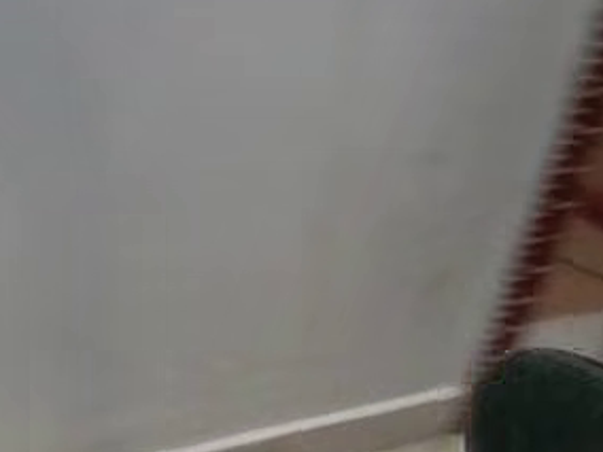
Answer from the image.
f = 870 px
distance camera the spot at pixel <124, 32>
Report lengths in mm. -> ~792 mm
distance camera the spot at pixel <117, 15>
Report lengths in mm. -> ~785 mm
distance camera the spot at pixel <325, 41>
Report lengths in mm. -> ~883 mm
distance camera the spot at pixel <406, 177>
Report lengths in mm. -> ~1010 mm
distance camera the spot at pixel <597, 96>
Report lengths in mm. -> ~1053 mm
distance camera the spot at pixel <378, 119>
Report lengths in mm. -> ~953 mm
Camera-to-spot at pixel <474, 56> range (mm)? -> ~976 mm
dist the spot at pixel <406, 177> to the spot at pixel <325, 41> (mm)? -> ~203 mm
